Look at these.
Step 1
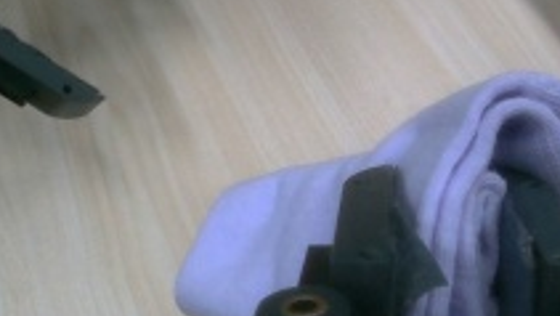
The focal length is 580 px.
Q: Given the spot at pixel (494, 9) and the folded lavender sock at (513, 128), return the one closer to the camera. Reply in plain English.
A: It's the folded lavender sock at (513, 128).
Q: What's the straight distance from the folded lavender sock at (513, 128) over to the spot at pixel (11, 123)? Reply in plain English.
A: My estimate is 8.8 inches.
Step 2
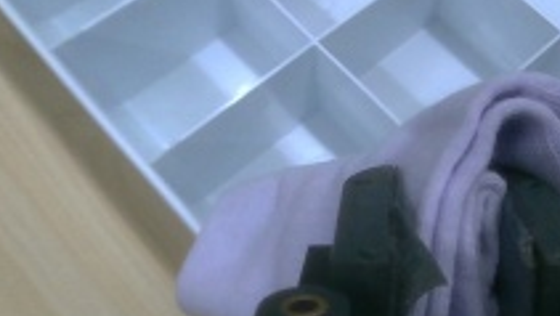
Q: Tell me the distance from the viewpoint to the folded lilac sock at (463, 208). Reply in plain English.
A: I'd say 3.3 inches.
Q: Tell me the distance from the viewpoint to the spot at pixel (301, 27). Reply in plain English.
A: It's roughly 9.0 inches from the lens.
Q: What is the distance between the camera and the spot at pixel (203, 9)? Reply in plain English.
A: Estimated at 10.7 inches.
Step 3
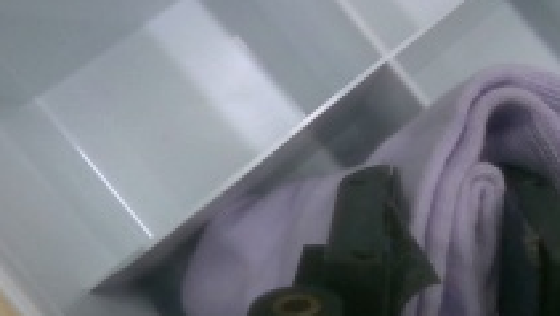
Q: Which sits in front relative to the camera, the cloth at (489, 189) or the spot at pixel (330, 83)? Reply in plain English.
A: Pretty sure it's the cloth at (489, 189).
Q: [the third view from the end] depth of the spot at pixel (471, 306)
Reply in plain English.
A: It's 3.1 inches away.
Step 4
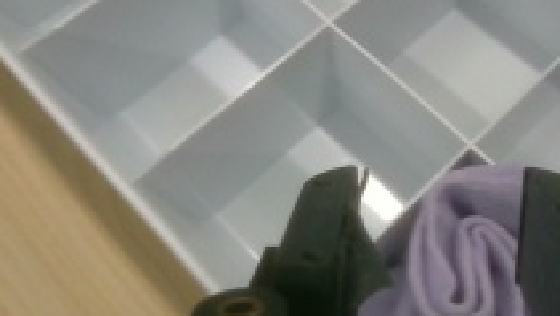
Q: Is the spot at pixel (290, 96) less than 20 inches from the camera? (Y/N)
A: Y.
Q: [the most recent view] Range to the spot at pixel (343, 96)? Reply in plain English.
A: 8.8 inches from the camera.
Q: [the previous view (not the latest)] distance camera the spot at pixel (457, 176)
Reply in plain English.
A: Close to 3.3 inches.
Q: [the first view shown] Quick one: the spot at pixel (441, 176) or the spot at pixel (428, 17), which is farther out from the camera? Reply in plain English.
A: The spot at pixel (428, 17).
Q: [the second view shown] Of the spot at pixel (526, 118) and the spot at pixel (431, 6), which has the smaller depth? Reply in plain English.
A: Going with the spot at pixel (526, 118).
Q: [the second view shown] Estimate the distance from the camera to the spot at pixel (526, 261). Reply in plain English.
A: Depth: 2.8 inches.
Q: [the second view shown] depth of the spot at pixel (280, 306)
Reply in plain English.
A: The spot at pixel (280, 306) sits about 2.7 inches away.
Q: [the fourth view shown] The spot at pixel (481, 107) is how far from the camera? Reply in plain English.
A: Maybe 8.8 inches.
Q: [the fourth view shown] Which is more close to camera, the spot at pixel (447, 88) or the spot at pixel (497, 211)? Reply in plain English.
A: The spot at pixel (497, 211) is closer.
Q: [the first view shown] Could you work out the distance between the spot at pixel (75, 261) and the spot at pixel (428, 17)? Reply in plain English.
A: Straight line: 6.5 inches.
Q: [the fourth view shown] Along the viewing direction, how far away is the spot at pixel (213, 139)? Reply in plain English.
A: 7.5 inches or so.
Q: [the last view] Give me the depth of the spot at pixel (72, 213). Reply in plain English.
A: I'd estimate 9.4 inches.
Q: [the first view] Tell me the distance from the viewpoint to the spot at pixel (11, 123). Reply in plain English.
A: Approximately 10.1 inches.
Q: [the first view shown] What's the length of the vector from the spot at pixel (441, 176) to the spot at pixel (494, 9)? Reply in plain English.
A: It's about 6.8 inches.
